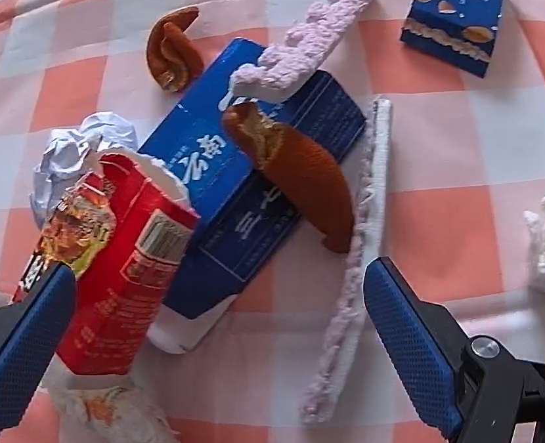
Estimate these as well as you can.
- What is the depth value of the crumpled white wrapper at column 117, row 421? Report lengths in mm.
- 153 millimeters
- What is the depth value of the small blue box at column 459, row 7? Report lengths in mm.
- 196 millimeters
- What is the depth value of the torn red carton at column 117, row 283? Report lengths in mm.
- 134 millimeters
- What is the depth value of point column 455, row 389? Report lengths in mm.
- 74 millimeters
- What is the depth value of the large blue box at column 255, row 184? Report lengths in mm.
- 172 millimeters
